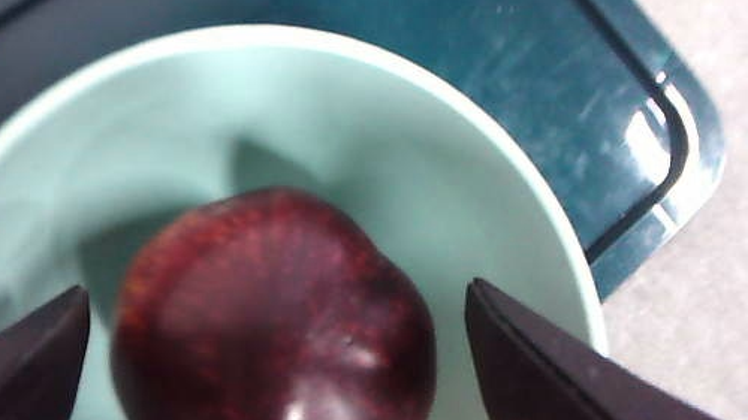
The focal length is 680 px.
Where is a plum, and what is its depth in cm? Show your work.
Pixel: (273, 344)
Edges: (112, 341), (434, 341)
Size in the image = 434 − 112 = 322 px
Real size ≈ 5.4 cm
Distance = focal length × real size / size in the image = 680 × 5.4 / 322 = 11.4 cm
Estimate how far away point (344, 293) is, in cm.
11.0
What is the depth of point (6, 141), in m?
0.115
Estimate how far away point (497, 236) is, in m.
0.138
